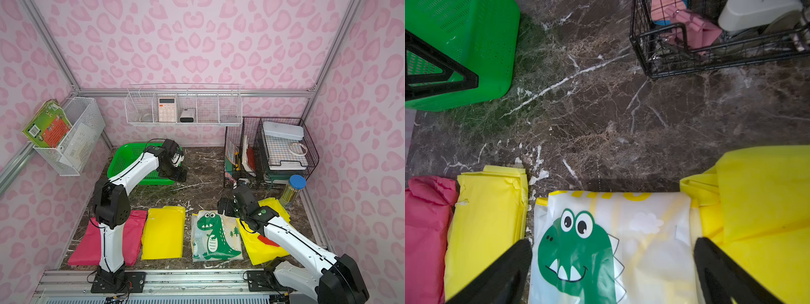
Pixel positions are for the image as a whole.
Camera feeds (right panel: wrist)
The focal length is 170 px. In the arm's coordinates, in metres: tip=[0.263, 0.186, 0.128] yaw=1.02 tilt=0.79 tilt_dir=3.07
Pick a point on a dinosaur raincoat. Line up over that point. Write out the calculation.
Dinosaur raincoat: at (644, 237)
Going straight down, the gripper lands at: (645, 225)
Gap right in the picture ≈ 0.000 m
Gap up in the picture ≈ -0.011 m
Picture right, in the arm's axes = (cos(yaw), sin(yaw)) = (cos(1.02), sin(1.02)) = (0.523, 0.852)
Picture up, in the arm's axes = (-sin(yaw), cos(yaw)) = (-0.852, 0.523)
Move = gap right × picture right + gap up × picture up = 0.000 × (0.523, 0.852) + (-0.011) × (-0.852, 0.523) = (0.009, -0.006) m
Goal = tip + move = (0.263, 0.186) + (0.009, -0.006) = (0.272, 0.180) m
Length of the move = √(0.009² + (-0.006)²) = 0.011 m
Lined up to begin with (within 0.02 m)? 0.011 < 0.02, so yes
